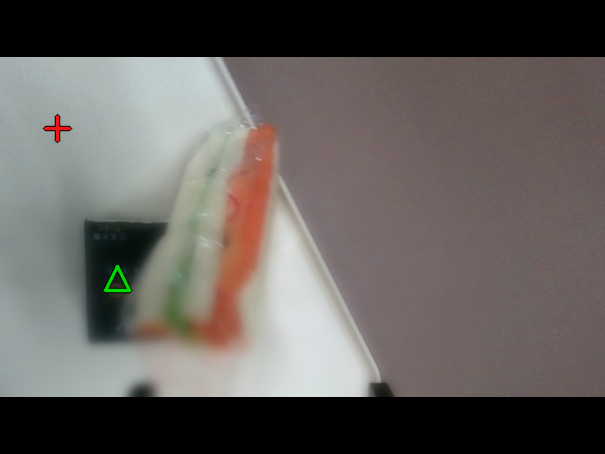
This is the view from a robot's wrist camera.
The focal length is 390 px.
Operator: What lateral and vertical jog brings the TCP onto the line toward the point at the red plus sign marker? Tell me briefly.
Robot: That's 13.4 cm left and 12.1 cm up.
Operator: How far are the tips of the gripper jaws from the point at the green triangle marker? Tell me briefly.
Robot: I estimate 12.3 cm.
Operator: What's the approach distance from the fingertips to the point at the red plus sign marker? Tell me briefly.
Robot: I'd say 9.6 cm.
